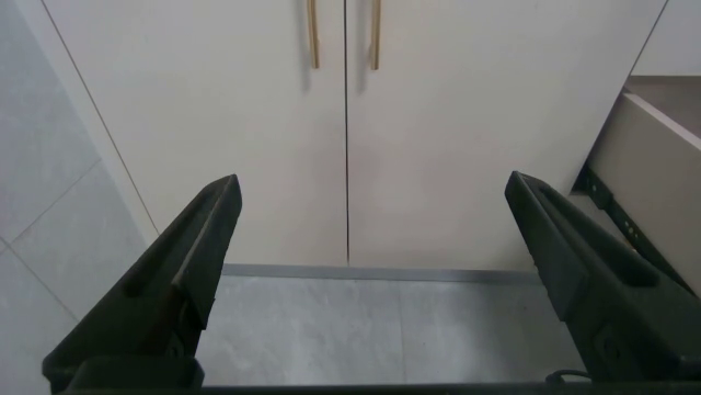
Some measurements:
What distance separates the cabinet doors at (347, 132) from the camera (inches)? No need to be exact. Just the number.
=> 24
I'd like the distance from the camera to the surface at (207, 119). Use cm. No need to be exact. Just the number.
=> 59
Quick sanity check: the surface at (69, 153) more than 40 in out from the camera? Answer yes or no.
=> No
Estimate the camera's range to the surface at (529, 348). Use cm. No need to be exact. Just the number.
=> 81
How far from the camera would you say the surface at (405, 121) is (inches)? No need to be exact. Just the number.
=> 23
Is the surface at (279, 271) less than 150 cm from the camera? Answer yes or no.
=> Yes
